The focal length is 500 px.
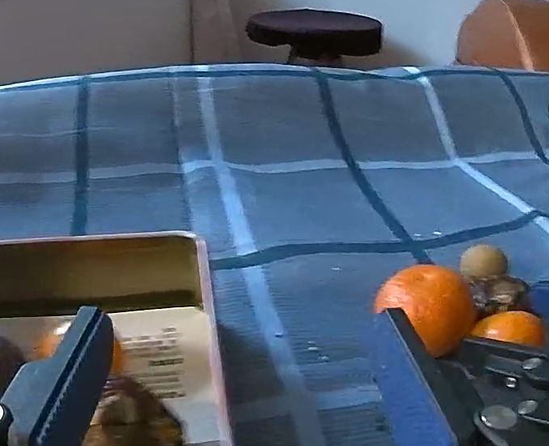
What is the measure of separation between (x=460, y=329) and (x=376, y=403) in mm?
49

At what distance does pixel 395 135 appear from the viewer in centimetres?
41.3

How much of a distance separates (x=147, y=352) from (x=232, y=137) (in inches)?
8.25

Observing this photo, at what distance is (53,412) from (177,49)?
7.879 ft

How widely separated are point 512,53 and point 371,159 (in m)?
1.141

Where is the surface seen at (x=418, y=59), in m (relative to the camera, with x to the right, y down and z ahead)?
(0.755, -0.832, 2.414)

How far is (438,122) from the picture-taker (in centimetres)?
42.7

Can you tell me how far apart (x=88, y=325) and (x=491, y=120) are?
17.00 inches

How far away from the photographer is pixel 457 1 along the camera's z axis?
7.206 ft

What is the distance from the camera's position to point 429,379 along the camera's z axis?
0.296 ft

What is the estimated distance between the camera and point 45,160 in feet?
1.128

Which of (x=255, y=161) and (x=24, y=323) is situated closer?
(x=24, y=323)

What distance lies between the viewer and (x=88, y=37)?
5.265ft

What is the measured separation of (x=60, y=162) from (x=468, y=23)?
1900 millimetres

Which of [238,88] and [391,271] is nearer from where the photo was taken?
[391,271]

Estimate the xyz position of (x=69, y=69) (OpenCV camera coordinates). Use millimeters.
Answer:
(-699, -521, 1546)

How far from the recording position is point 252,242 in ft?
0.962

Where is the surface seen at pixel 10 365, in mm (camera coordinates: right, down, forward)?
(-96, 55, 161)

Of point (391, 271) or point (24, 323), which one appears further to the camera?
point (391, 271)

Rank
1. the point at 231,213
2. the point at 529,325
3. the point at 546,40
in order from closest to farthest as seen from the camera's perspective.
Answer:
the point at 529,325
the point at 231,213
the point at 546,40

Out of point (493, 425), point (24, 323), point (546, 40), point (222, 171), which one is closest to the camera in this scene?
point (493, 425)

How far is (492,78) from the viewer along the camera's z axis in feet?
1.498

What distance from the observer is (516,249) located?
0.296m
